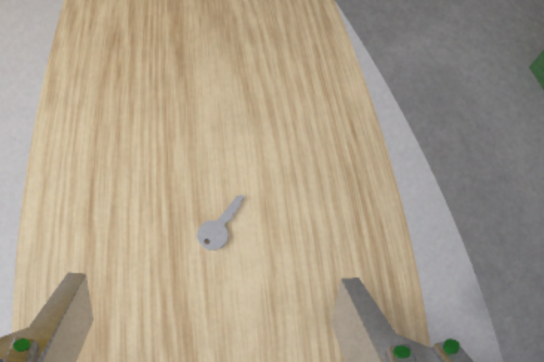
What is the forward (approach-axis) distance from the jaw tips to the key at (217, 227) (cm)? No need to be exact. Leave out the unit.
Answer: 13
